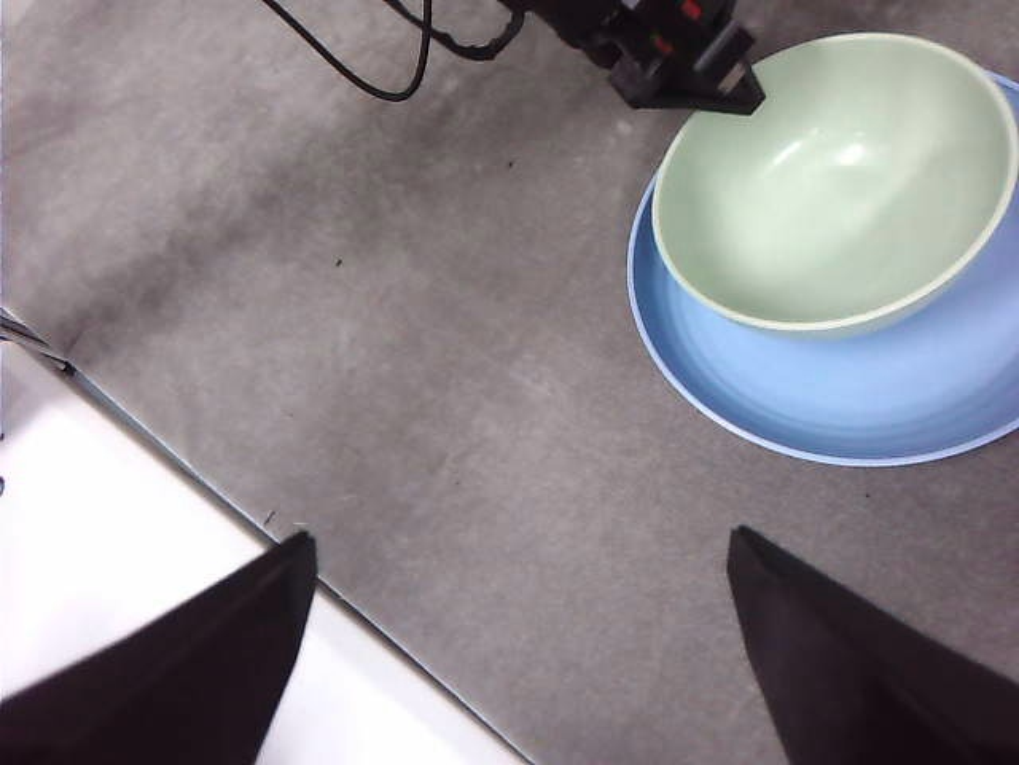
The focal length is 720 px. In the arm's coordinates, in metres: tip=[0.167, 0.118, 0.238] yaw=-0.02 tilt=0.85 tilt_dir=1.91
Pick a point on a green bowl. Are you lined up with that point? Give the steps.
Green bowl: pixel (822, 214)
Spot straight below the gripper: (707, 641)
Gap right in the image ≈ 0.074 m
Gap up in the image ≈ 0.196 m
Image right, in the arm's axes = (cos(yaw), sin(yaw)) = (cos(-0.02), sin(-0.02)) = (1.000, -0.020)
Image up, in the arm's axes = (-sin(yaw), cos(yaw)) = (0.020, 1.000)
Move = gap right · image right + gap up · image up = 0.074 · (1.000, -0.020) + 0.196 · (0.020, 1.000) = (0.078, 0.195) m
Goal = tip + move = (0.167, 0.118) + (0.078, 0.195) = (0.245, 0.313) m
Distance to move = √(0.078² + 0.195²) = 0.210 m
Lined up (within 0.02 m)? 0.210 ≥ 0.02, so no
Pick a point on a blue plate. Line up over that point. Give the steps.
Blue plate: pixel (921, 389)
Spot straight below the gripper: (707, 641)
Gap right in the image ≈ 0.101 m
Gap up in the image ≈ 0.101 m
Image right, in the arm's axes = (cos(yaw), sin(yaw)) = (cos(-0.02), sin(-0.02)) = (1.000, -0.020)
Image up, in the arm's axes = (-sin(yaw), cos(yaw)) = (0.020, 1.000)
Move = gap right · image right + gap up · image up = 0.101 · (1.000, -0.020) + 0.101 · (0.020, 1.000) = (0.103, 0.099) m
Goal = tip + move = (0.167, 0.118) + (0.103, 0.099) = (0.270, 0.217) m
Distance to move = √(0.103² + 0.099²) = 0.143 m
Already lined up (within 0.02 m)? 0.143 ≥ 0.02, so no
